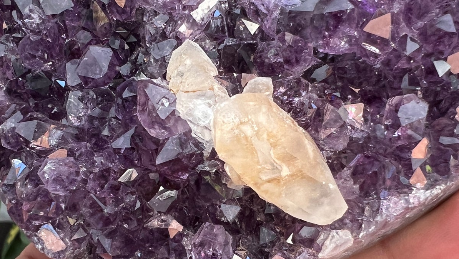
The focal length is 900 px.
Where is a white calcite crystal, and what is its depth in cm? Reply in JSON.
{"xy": [255, 138], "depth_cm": 19.1}
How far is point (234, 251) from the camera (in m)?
0.208
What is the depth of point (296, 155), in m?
0.193
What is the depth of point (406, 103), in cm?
19.3
